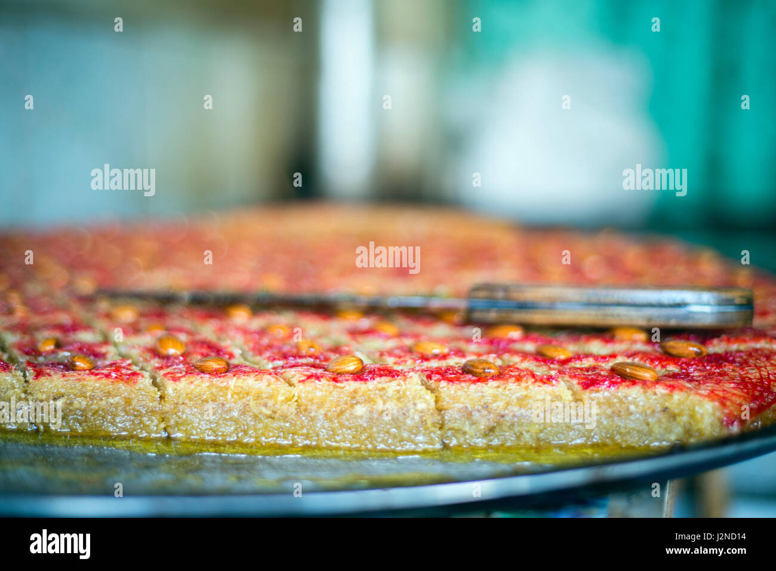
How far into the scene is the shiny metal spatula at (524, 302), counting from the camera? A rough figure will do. 0.43 metres
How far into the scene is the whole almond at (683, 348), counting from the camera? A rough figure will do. 0.40 metres
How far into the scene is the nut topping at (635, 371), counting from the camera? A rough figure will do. 0.37 metres
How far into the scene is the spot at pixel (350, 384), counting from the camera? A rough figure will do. 0.37 metres
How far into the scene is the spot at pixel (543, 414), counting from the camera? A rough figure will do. 0.36 metres
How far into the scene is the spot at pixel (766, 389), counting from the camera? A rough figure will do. 0.37 metres
